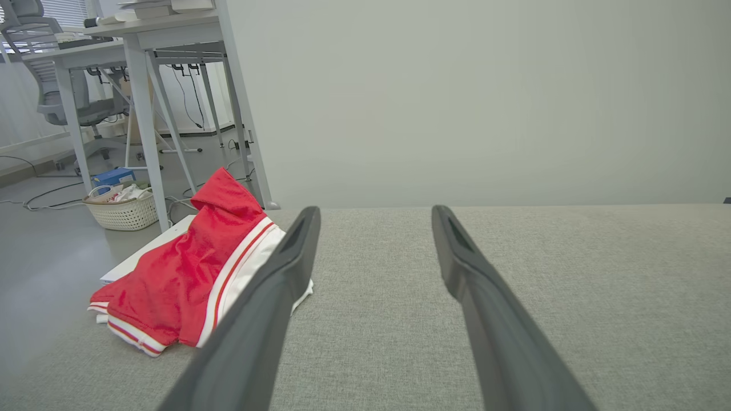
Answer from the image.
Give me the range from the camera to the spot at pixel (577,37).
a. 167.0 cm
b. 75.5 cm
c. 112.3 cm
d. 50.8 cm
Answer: d.
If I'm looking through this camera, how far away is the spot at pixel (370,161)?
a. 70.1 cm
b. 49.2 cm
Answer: a.
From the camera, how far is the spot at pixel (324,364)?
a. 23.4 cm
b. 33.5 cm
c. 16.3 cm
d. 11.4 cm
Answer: a.
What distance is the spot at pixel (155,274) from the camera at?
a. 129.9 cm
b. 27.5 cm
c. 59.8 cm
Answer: b.
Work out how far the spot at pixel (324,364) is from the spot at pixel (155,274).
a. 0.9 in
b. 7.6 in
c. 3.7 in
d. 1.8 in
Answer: b.
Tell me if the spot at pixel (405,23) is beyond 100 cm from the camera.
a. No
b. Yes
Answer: a.
